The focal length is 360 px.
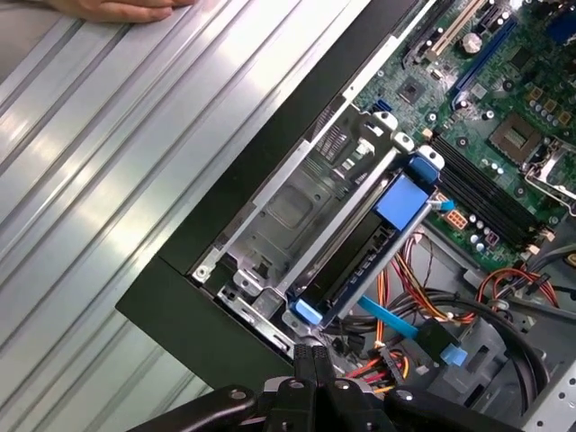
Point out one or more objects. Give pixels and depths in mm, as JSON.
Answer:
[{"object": "disk", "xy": [355, 265], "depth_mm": 206}]

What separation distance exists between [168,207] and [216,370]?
21.4 centimetres

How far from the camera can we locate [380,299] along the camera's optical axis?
0.931 ft

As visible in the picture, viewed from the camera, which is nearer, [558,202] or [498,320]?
[498,320]

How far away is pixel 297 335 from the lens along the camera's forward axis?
200mm

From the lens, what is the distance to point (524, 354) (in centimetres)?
25.5

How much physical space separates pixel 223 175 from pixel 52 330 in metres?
0.29

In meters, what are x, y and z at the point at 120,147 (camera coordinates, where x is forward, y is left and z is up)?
(0.358, 0.170, 0.074)

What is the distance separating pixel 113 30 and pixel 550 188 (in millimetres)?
464

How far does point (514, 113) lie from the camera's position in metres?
0.35

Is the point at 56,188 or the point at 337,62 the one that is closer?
the point at 337,62

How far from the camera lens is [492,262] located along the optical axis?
0.34 meters

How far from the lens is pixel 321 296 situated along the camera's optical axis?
0.668ft

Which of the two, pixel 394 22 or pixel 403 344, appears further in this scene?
pixel 403 344

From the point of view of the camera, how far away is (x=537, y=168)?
343mm

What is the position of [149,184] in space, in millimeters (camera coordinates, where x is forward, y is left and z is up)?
(358, 139, 36)

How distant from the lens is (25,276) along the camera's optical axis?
1.154 ft

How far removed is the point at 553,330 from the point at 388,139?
0.663 ft
